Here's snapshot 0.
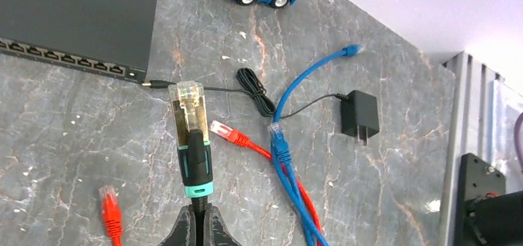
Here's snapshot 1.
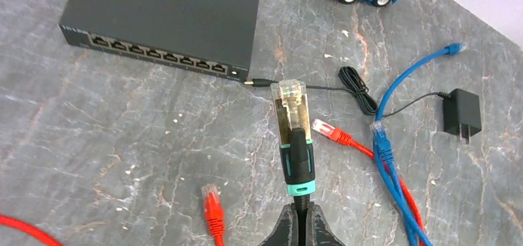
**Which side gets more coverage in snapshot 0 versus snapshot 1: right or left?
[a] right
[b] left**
[a]

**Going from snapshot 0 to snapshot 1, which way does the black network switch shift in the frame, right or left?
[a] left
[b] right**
[b]

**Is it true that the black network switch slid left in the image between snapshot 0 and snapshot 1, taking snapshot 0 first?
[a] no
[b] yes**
[a]

